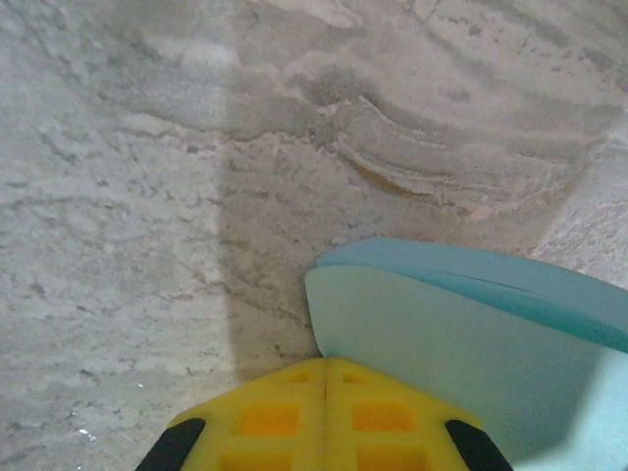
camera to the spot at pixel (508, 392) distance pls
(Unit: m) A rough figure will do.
I'd estimate 0.07 metres.
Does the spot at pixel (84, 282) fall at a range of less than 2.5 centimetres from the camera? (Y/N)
N
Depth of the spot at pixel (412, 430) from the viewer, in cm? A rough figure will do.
6 centimetres from the camera.
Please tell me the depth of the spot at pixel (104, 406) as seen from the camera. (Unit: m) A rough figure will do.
Close to 0.07 metres.
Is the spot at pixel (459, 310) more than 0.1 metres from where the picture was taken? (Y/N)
N
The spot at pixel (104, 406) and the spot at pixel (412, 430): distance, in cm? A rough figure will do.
I get 6 centimetres.
